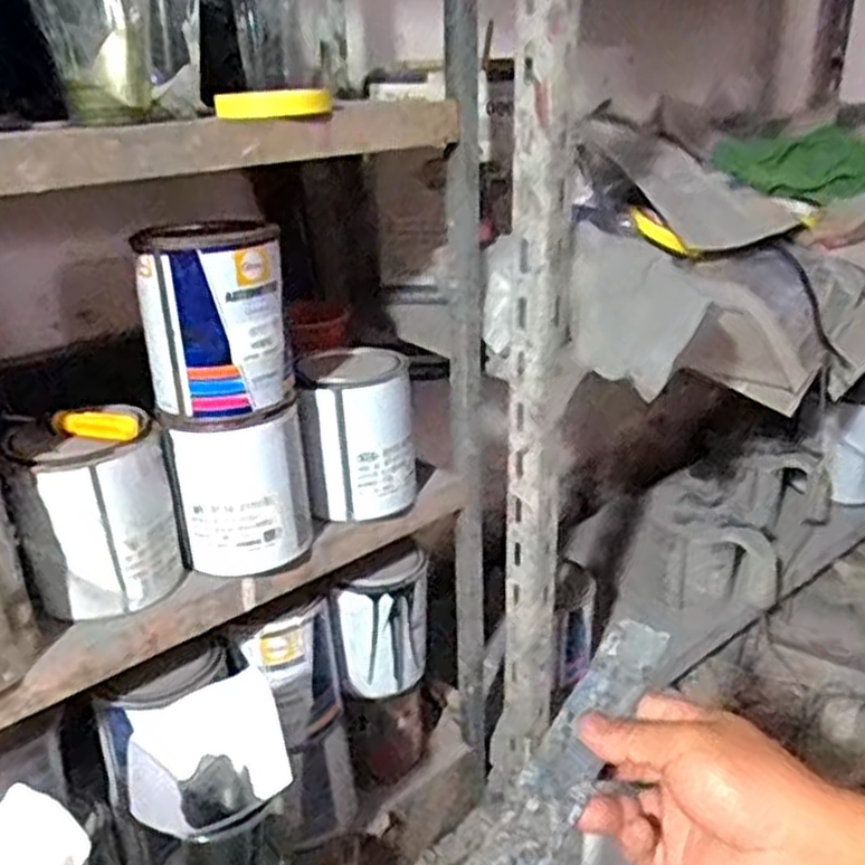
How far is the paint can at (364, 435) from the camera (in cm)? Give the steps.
Edges: (349, 348), (361, 522)
True size ≈ 15.4 cm
Size in pixels = √((361 - 349)² + (522 - 348)²) = 174 px
Focal length ≈ 880 px
Distance from the camera = focal length · true size / size in pixels = 880 · 15.4 / 174 = 77.9 cm
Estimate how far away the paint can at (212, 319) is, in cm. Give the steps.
Edges: (212, 221), (212, 418)
True size ≈ 14.8 cm
Size in pixels = 418 - 221 = 197 px
Distance from the camera = focal length · true size / size in pixels = 880 · 14.8 / 197 = 66.1 cm
